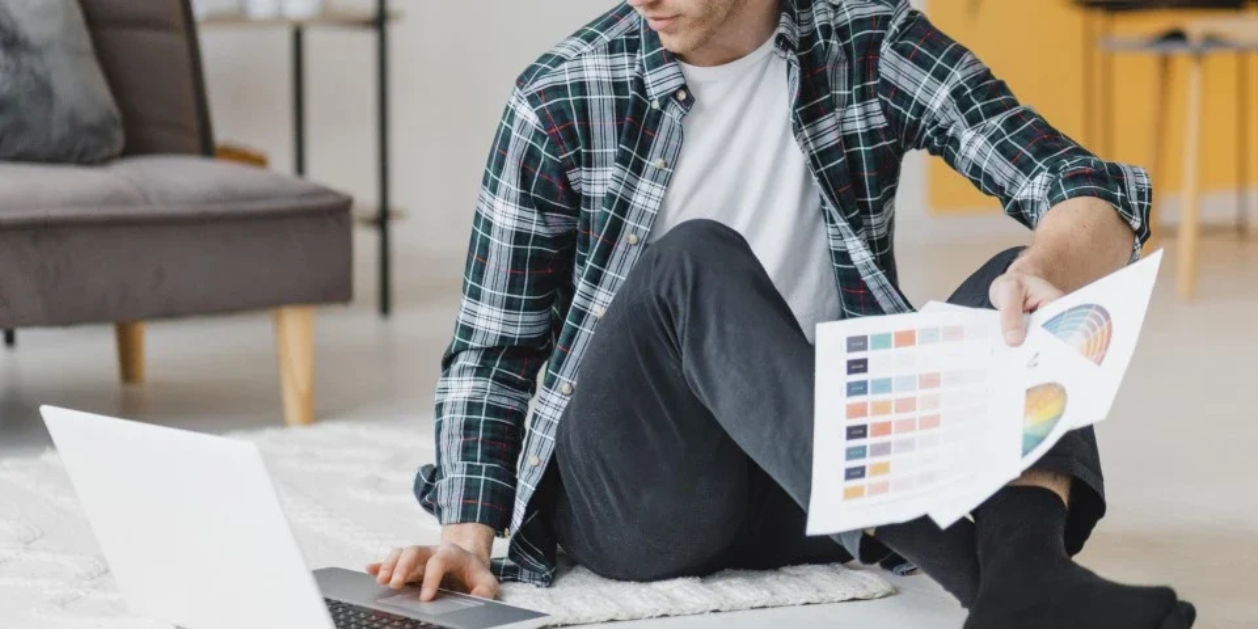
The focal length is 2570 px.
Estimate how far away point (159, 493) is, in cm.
308.7
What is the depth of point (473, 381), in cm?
341.7
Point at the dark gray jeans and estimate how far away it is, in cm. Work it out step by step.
Location: (717, 421)
Opposite edges: (560, 425), (1090, 433)
Size in pixels = sqrt((1090 - 560)**2 + (433 - 425)**2) = 530 px
True size ~ 67.4 cm
Distance from the camera = focal length * true size / size in pixels = 2570 * 67.4 / 530 = 326.8 cm
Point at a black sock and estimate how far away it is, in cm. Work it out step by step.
Location: (938, 553)
Opposite edges: (878, 527), (978, 578)
Size in pixels = sqrt((978 - 878)**2 + (578 - 527)**2) = 112 px
True size ~ 13.3 cm
Distance from the camera = focal length * true size / size in pixels = 2570 * 13.3 / 112 = 305.2 cm
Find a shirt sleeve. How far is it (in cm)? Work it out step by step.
Location: (502, 325)
Opposite edges: (463, 522), (530, 105)
Size in pixels = sqrt((530 - 463)**2 + (522 - 105)**2) = 422 px
True size ~ 56.0 cm
Distance from the camera = focal length * true size / size in pixels = 2570 * 56.0 / 422 = 341.0 cm
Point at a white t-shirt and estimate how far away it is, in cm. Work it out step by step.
Location: (755, 180)
Opposite edges: (708, 67), (813, 340)
Size in pixels = sqrt((813 - 708)**2 + (340 - 67)**2) = 292 px
True size ~ 39.1 cm
Distance from the camera = focal length * true size / size in pixels = 2570 * 39.1 / 292 = 344.1 cm
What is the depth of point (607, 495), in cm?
339.2
